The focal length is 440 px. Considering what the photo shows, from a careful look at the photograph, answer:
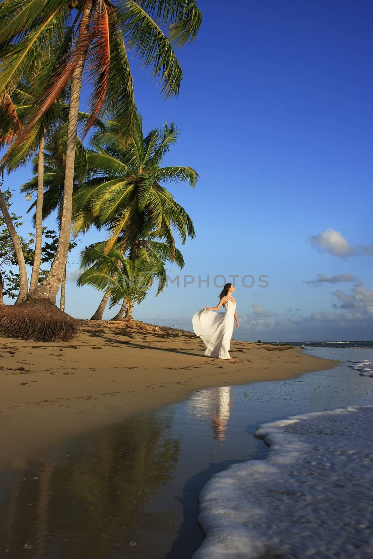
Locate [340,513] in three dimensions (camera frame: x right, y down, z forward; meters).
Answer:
(0.81, 1.24, 2.30)

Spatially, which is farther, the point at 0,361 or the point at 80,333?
the point at 80,333

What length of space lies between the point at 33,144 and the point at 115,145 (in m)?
9.30

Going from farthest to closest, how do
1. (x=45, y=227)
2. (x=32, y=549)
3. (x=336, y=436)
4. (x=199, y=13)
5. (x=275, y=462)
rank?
(x=45, y=227)
(x=199, y=13)
(x=336, y=436)
(x=275, y=462)
(x=32, y=549)

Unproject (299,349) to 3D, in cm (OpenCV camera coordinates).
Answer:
(501, 312, 1941)

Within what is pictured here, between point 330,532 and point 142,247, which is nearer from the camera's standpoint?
point 330,532

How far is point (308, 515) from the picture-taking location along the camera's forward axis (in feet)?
7.47

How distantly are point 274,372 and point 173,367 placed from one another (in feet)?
7.58

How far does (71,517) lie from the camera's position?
207 cm

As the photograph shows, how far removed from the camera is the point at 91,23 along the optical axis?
41.1 feet

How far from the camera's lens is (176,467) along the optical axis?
2.91 metres

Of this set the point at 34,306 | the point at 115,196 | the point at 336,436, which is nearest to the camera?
the point at 336,436

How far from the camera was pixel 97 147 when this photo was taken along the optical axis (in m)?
23.4

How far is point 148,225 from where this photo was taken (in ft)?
77.3

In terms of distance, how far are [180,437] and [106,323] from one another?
14686mm

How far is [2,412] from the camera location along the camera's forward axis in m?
3.98

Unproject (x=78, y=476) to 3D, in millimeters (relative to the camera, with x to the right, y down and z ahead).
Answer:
(-650, 1184, 2617)

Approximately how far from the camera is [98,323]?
58.8 feet

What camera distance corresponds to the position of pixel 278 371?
9.78 m

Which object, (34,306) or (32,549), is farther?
(34,306)

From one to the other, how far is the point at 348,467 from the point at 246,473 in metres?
0.75

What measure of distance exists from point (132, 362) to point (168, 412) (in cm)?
377

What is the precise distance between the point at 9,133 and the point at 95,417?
14093 mm
